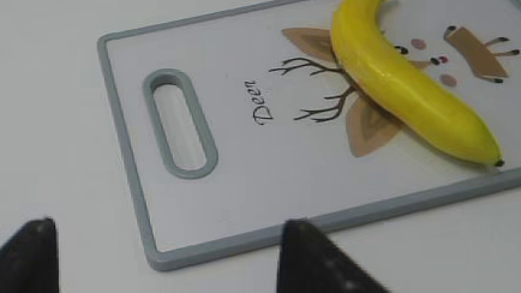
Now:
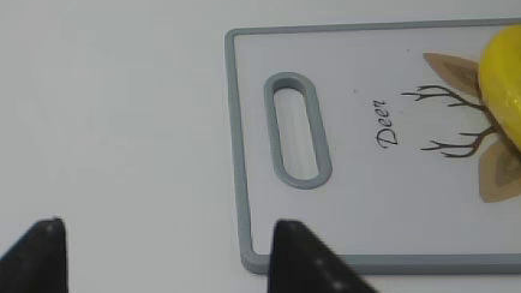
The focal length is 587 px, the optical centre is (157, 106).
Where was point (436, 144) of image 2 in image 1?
[306, 112]
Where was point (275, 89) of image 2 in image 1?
[153, 88]
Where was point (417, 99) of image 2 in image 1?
[282, 73]
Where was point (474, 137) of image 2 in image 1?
[338, 99]
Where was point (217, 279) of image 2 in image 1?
[127, 285]
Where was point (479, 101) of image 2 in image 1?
[336, 65]
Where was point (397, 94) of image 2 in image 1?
[265, 71]
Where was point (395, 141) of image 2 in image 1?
[270, 116]
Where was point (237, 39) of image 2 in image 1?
[108, 44]
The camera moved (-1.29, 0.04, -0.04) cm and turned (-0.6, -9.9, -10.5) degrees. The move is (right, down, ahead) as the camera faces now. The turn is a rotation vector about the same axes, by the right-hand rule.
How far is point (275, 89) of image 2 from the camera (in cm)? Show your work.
Match in image 1: (153, 88)
Lens distortion: small
With the camera's turn undone = (153, 88) rotated by (0.6, 9.9, 10.5) degrees = (259, 91)
Disparity in x = 259 − 275 = -16 px
Pixels from centre = 259 − 157 = 102 px
Depth = (focal length × move right − pixels from centre × move ahead) / disparity = (587 × (-1.29) − 102 × (-0.04)) / (-16) = (-757.23 − (-4.08)) / (-16) = -753.15 / (-16) = 47.1 cm
